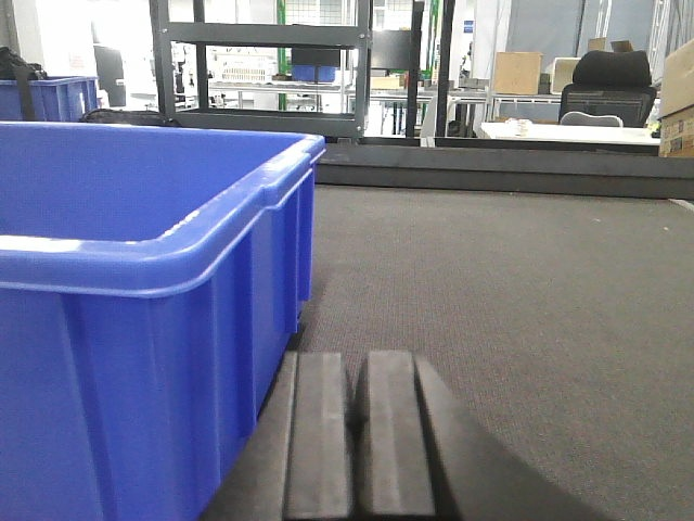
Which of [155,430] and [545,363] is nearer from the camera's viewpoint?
[155,430]

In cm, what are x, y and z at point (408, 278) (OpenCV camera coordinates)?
(7.1, 4.0, 62.7)

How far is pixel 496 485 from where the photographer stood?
0.070 meters

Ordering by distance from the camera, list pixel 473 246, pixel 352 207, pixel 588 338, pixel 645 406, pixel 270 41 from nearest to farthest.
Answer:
pixel 645 406, pixel 588 338, pixel 473 246, pixel 352 207, pixel 270 41

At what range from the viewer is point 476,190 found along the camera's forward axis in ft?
3.490

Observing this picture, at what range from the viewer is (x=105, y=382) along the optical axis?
0.215m

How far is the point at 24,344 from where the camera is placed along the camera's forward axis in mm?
209

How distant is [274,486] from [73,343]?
16.4 centimetres

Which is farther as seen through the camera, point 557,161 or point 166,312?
point 557,161

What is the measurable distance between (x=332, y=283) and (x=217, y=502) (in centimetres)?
53.6

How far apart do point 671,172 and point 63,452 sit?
109.9cm

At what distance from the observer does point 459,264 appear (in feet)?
2.204

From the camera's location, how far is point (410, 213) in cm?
89.6

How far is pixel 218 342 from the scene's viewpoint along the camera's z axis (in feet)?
0.869

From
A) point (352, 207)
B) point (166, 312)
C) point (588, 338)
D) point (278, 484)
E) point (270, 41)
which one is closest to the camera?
point (278, 484)

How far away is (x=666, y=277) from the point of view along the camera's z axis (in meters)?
0.642

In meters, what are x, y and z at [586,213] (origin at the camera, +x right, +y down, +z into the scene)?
(0.404, -0.053, 0.910)

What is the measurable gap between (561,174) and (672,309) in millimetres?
535

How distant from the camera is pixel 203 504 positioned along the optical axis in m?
0.240

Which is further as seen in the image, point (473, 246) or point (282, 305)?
point (473, 246)

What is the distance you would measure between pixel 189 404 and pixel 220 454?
0.053 meters

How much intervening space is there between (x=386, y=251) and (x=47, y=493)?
523 millimetres

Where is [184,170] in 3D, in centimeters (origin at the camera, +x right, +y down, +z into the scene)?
(-15.6, -7.0, 51.0)
